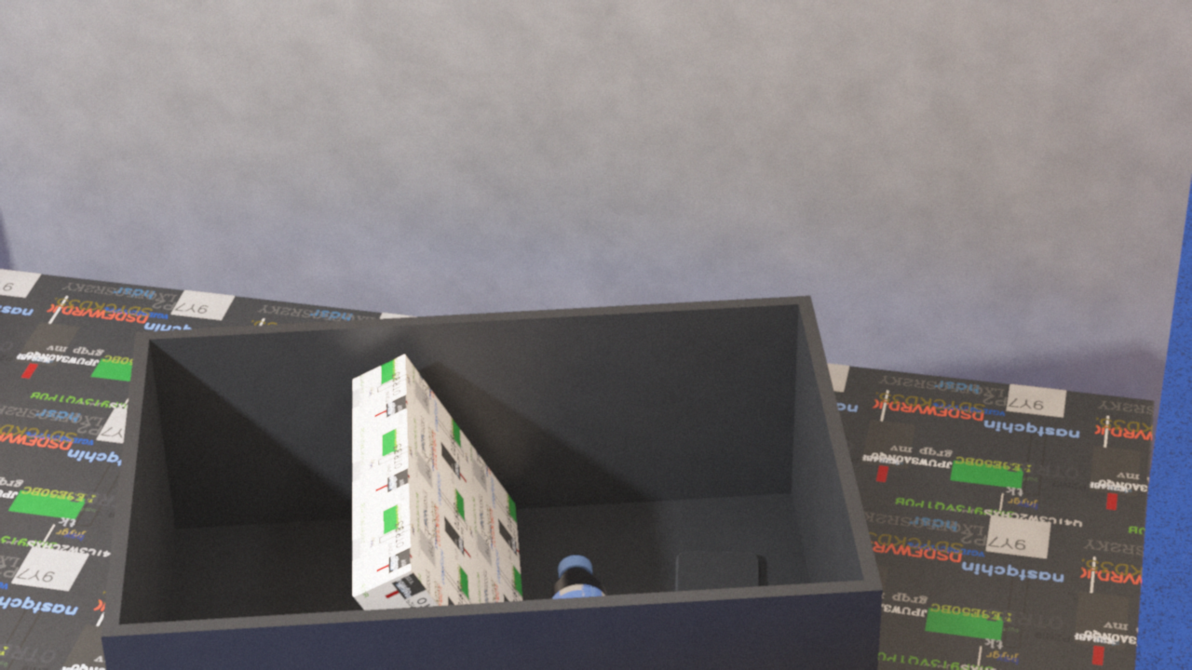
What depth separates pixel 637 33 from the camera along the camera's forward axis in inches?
103.35

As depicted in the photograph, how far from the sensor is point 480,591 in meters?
2.244

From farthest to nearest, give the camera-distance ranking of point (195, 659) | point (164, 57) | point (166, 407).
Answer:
point (164, 57) → point (166, 407) → point (195, 659)

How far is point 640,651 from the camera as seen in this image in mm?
2073

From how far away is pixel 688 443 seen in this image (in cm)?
245.0

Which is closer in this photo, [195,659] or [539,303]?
[195,659]

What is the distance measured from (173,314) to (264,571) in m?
0.434

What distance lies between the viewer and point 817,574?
7.682 feet

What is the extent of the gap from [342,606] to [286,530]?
121 millimetres

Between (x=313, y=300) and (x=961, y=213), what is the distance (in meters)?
0.722

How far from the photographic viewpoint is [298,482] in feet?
8.014

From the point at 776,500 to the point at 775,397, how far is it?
0.374 ft

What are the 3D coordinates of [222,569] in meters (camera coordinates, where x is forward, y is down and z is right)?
(2.417, 0.213, -0.340)

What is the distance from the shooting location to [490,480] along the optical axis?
240.9cm

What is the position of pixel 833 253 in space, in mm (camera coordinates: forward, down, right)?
(2727, -84, 244)

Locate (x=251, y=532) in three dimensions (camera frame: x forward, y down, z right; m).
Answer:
(2.458, 0.183, -0.318)

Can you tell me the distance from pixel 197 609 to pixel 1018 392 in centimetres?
83.2

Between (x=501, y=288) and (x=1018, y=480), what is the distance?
62.9 centimetres

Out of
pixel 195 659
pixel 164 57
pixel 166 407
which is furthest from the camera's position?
pixel 164 57

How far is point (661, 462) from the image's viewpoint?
2460 mm

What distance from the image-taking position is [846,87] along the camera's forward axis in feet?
8.565

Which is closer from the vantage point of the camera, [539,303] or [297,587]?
[297,587]

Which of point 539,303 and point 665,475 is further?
point 539,303
